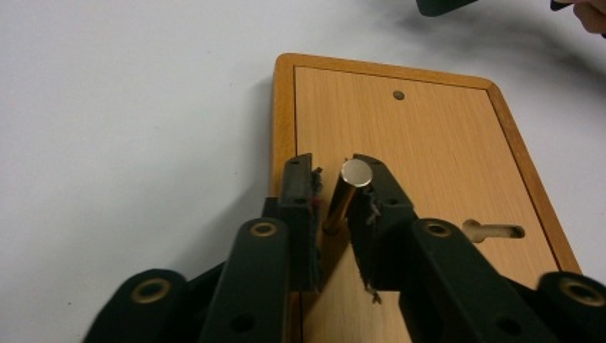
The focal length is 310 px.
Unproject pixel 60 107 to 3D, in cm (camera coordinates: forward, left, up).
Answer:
(13.6, 10.7, 2.8)

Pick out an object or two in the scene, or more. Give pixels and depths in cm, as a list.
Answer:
- short upright metal pin (346,195): 8.6 cm
- tan wooden board (429,143): 13.1 cm

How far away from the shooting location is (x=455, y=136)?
0.144 metres

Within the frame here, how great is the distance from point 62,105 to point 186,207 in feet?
0.247

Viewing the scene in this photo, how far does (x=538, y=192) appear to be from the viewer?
0.137 meters

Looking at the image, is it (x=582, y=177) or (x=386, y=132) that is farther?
(x=582, y=177)

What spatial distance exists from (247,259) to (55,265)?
0.091m

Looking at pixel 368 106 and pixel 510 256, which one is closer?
pixel 510 256

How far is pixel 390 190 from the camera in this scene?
0.081m

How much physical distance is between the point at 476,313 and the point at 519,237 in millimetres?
86

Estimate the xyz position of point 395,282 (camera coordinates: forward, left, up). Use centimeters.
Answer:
(7.6, -2.3, -2.7)

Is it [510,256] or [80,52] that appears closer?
[510,256]

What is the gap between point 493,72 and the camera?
20.3cm

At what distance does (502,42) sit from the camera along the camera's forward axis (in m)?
0.222

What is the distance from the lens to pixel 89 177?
124mm

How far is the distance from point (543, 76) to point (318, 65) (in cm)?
17.5

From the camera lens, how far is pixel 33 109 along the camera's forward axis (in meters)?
0.133

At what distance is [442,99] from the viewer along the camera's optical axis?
0.151 m
